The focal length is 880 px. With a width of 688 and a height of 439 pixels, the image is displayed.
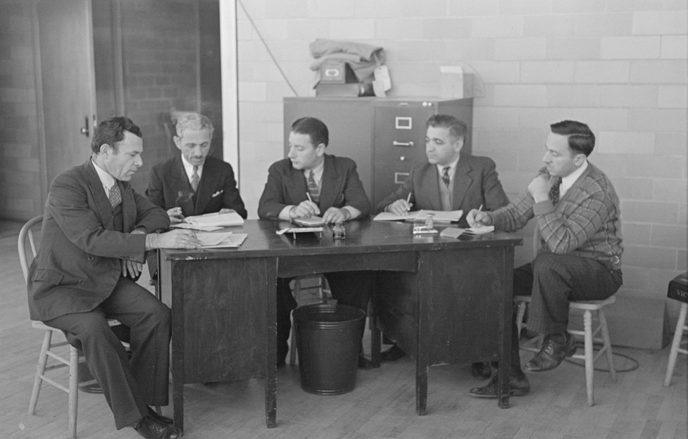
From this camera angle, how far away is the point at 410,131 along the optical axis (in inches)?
217

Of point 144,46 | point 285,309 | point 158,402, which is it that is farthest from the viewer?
point 144,46

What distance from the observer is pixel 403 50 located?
6027 millimetres

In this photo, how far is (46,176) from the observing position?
8.41m

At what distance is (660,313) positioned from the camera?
202 inches

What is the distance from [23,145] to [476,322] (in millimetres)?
5848

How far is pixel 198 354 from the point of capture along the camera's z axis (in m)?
3.75

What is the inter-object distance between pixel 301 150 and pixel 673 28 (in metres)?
2.40

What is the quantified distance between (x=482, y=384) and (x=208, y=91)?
3792mm

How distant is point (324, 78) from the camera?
5.88 meters

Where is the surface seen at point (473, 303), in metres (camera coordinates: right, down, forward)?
(0.59, 0.38, 4.01)

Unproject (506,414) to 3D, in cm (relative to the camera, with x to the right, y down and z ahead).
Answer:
(75, 90, 405)

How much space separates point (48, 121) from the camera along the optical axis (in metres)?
8.25

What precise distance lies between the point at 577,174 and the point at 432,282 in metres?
0.99

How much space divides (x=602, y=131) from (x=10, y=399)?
12.3 feet

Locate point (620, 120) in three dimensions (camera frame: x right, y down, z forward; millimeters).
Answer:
(1719, -616, 5488)

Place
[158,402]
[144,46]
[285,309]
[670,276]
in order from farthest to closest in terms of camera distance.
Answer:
[144,46], [670,276], [285,309], [158,402]

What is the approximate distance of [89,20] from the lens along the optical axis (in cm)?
751

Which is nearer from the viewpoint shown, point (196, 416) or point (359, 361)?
point (196, 416)

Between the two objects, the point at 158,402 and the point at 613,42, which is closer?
the point at 158,402

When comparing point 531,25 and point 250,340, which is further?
point 531,25

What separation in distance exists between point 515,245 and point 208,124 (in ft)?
5.81

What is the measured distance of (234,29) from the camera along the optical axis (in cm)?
653
